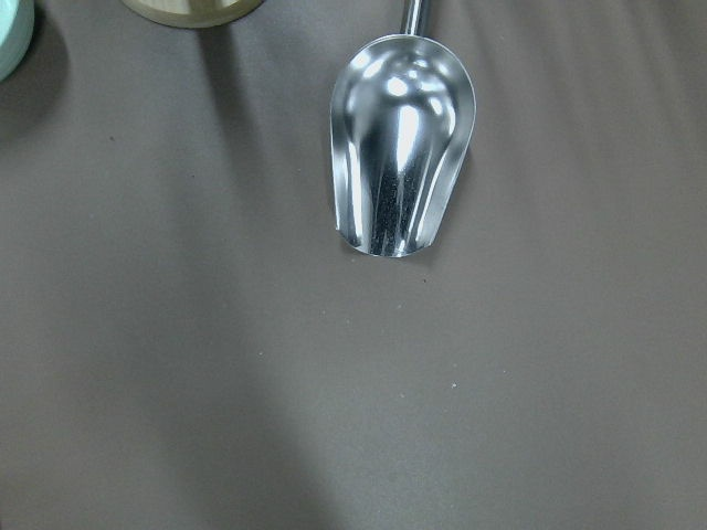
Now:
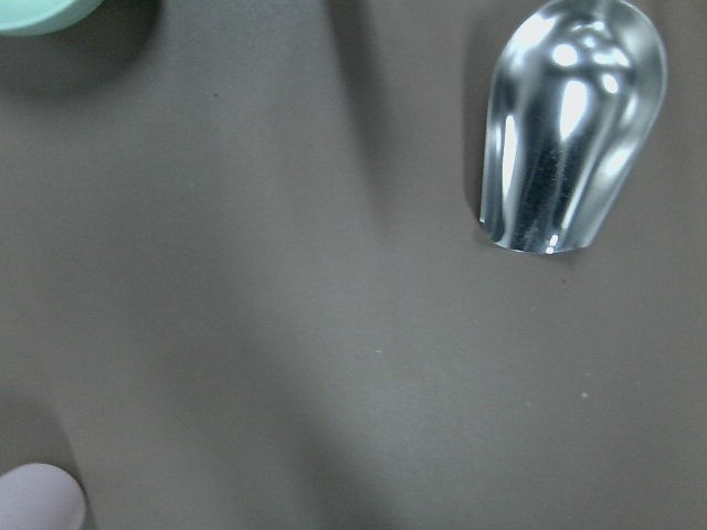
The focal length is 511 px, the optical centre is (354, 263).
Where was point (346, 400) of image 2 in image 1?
[234, 399]
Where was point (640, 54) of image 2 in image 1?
[454, 79]
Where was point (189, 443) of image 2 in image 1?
[92, 446]
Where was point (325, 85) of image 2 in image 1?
[204, 125]
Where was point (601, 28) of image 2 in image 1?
[421, 61]
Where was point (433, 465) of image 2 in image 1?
[318, 459]
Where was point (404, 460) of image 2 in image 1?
[291, 455]
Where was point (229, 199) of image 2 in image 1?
[124, 224]
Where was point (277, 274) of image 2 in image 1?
[168, 287]
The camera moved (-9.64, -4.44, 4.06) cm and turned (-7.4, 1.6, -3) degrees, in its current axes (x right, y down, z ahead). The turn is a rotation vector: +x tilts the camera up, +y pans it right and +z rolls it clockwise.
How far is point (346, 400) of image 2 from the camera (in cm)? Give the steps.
In image 1: (234, 399)
Lens distortion: small
Without the rotation = (234, 399) rotated by (7.4, -1.6, 3) degrees = (217, 324)
Disparity in x = 217 - 346 = -129 px
Pixels from centre = 217 - 354 = -137 px
Depth = (focal length · move right - pixels from centre · move ahead) / disparity = (511 · (-9.64) - (-137) · 4.06) / (-129) = (-4926.04 - (-556.22)) / (-129) = -4369.82 / (-129) = 33.9 cm
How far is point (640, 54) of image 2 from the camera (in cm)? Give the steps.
In image 1: (454, 79)
Lens distortion: small
Without the rotation = (454, 79) rotated by (7.4, -1.6, 3) degrees = (456, 7)
Disparity in x = 456 - 640 = -184 px
Pixels from centre = 456 - 354 = 102 px
Depth = (focal length · move right - pixels from centre · move ahead) / disparity = (511 · (-9.64) - 102 · 4.06) / (-184) = (-4926.04 - 414.12) / (-184) = -5340.16 / (-184) = 29.0 cm
